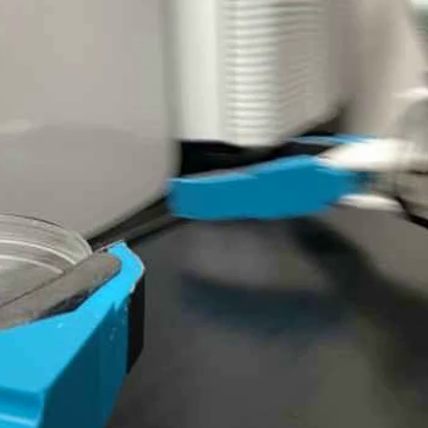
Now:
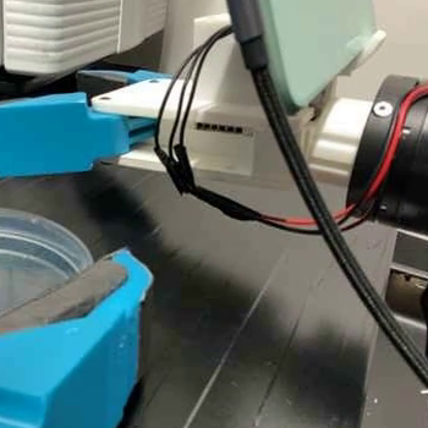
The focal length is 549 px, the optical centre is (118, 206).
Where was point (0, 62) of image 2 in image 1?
[221, 140]
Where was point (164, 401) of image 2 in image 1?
[404, 362]
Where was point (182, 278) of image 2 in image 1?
[404, 291]
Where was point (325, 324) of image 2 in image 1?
out of view
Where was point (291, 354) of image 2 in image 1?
out of view
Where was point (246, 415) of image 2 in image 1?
out of view
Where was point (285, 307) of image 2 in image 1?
out of view
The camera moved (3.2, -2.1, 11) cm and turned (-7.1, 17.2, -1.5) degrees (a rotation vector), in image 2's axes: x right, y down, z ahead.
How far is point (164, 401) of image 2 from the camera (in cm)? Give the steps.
In image 1: (404, 362)
Lens distortion: small
Corrected for the turn = (404, 362) rotated by (7.1, -17.2, 1.5) degrees = (211, 283)
Parallax in y = 283 − 401 = -118 px
Pixels from centre = 283 − 206 = 77 px
Depth = (focal length × move down − pixels from centre × move ahead) ÷ parallax = (549 × (-2.1) − 77 × 11) ÷ (-118) = (-1152.9 − 847) ÷ (-118) = -1999.9 ÷ (-118) = 16.9 cm
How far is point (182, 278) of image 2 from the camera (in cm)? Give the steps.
In image 1: (404, 291)
Lens distortion: small
Corrected for the turn = (404, 291) rotated by (7.1, -17.2, 1.5) degrees = (215, 222)
Parallax in y = 222 − 278 = -56 px
Pixels from centre = 222 − 206 = 16 px
Depth = (focal length × move down − pixels from centre × move ahead) ÷ parallax = (549 × (-2.1) − 16 × 11) ÷ (-56) = (-1152.9 − 176) ÷ (-56) = -1328.9 ÷ (-56) = 23.7 cm
